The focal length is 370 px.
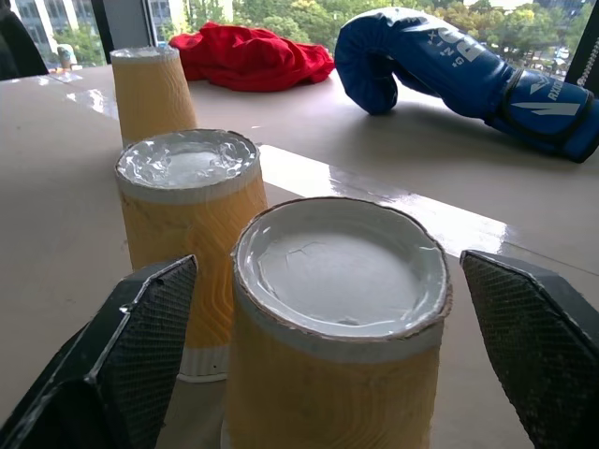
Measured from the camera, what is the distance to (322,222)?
10.1cm

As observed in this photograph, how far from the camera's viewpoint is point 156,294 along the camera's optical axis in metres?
0.08

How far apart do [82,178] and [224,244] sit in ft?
0.76

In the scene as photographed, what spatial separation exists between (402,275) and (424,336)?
1.6 centimetres

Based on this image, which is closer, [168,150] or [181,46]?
[168,150]

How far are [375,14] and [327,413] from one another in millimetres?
381

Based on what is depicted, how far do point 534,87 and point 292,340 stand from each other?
14.79 inches

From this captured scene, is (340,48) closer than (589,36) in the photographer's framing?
Yes

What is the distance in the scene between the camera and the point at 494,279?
0.09 metres

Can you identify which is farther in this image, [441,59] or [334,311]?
[441,59]

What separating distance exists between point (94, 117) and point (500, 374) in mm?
492

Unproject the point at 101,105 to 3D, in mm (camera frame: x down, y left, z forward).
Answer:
(-162, 259, 486)

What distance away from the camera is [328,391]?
7.8 cm

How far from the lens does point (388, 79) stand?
41.3 centimetres

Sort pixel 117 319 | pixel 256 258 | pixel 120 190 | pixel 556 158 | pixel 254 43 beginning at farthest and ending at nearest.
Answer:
pixel 254 43
pixel 556 158
pixel 120 190
pixel 256 258
pixel 117 319

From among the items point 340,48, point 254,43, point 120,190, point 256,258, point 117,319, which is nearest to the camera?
point 117,319

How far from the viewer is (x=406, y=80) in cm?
40.6

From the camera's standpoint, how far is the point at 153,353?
7.3 centimetres

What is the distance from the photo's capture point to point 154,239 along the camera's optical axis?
12.4 cm

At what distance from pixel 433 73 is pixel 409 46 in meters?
0.04

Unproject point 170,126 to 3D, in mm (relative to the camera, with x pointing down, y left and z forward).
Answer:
(-80, 101, 296)

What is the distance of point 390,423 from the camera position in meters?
0.08

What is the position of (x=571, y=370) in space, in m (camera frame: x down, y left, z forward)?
(0.024, -0.046, 0.061)
